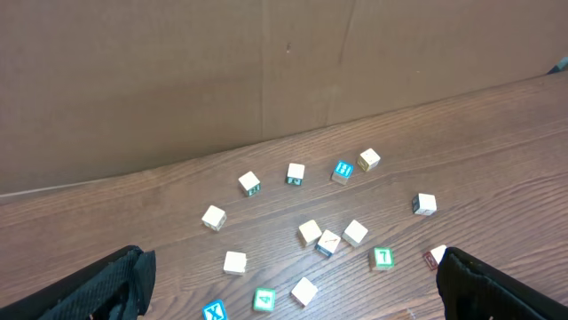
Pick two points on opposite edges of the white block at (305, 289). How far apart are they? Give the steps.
True size ≈ 3.2 cm
Endpoints: (297, 299), (311, 283)
Size in pixels = √((311 − 297)² + (299 − 283)²) = 21 px
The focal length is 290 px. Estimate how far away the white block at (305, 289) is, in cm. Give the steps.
Distance = focal length × true size / size in pixels = 290 × 3.2 / 21 = 44.2 cm
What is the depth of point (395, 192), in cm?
58.0
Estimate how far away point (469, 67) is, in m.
0.655
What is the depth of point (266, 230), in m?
0.527
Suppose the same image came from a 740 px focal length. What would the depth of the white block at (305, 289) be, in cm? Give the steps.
Distance = focal length × true size / size in pixels = 740 × 3.2 / 21 = 112.8 cm
